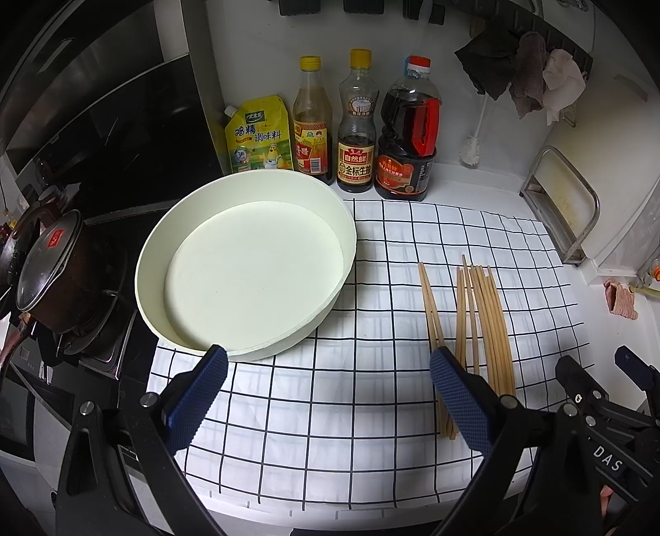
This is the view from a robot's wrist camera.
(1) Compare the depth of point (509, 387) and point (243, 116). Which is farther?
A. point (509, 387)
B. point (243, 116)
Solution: B. point (243, 116)
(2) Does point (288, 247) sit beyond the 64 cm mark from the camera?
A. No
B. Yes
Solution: A. No
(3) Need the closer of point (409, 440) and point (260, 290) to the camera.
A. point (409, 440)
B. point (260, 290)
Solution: A. point (409, 440)
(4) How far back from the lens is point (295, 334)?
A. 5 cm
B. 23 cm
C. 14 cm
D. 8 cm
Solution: B. 23 cm
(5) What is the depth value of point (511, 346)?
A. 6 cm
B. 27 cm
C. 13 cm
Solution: B. 27 cm
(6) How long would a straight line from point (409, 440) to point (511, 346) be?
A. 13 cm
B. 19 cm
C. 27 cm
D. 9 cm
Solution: B. 19 cm
